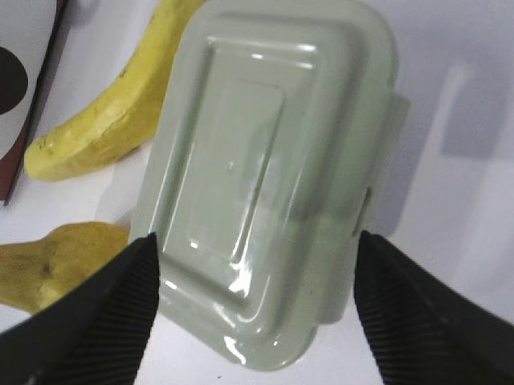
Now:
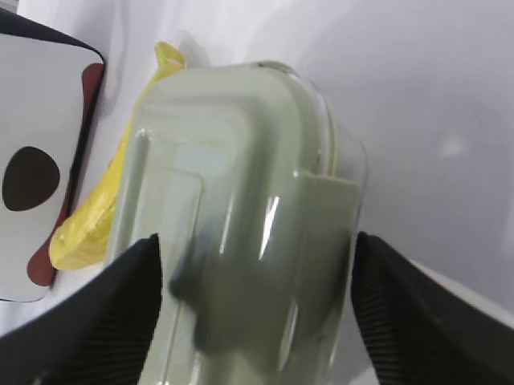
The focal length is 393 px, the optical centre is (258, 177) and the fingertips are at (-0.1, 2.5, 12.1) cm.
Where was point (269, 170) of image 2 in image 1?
[359, 86]
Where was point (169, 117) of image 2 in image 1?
[243, 31]
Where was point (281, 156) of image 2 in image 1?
[370, 75]
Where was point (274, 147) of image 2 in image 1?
[363, 68]
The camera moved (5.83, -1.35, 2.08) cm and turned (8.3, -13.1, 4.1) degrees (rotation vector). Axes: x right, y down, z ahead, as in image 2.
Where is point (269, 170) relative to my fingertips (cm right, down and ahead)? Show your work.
Same point in image 1: (359, 86)
Lens distortion: small
With the camera's turn undone = (359, 86) rotated by (-8.3, 13.1, -4.1) degrees = (453, 129)
Parallax in x = 453 - 269 = 184 px
Pixels from centre = 453 - 258 = 195 px
Depth = (focal length * move right - pixels from centre * move ahead) / parallax = (393 * 5.83 - 195 * 2.08) / 184 = (2291.19 - 405.6) / 184 = 1885.59 / 184 = 10.2 cm
Right of the camera = (x - centre x) * depth / focal length = (269 - 258) * 10.2 / 393 = 0.3 cm
Down from the camera = (y - centre y) * depth / focal length = (170 - 177) * 10.2 / 393 = -0.2 cm
From the fingertips = (right, down, depth) - fingertips = (0.3, -0.2, 10.2) - (-0.1, 2.5, 12.1) = (0.4, -2.7, -1.9) cm
Between the fingers? no
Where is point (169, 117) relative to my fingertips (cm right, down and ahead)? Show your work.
Same point in image 1: (243, 31)
Lens distortion: small
With the camera's turn undone = (243, 31) rotated by (-8.3, 13.1, -4.1) degrees = (324, 90)
Parallax in x = 324 - 169 = 155 px
Pixels from centre = 324 - 258 = 66 px
Depth = (focal length * move right - pixels from centre * move ahead) / parallax = (393 * 5.83 - 66 * 2.08) / 155 = (2291.19 - 137.28) / 155 = 2153.91 / 155 = 13.9 cm
Right of the camera = (x - centre x) * depth / focal length = (169 - 258) * 13.9 / 393 = -3.1 cm
Down from the camera = (y - centre y) * depth / focal length = (117 - 177) * 13.9 / 393 = -2.1 cm
From the fingertips = (right, down, depth) - fingertips = (-3.1, -2.1, 13.9) - (-0.1, 2.5, 12.1) = (-3.0, -4.6, 1.8) cm
Between the fingers? no
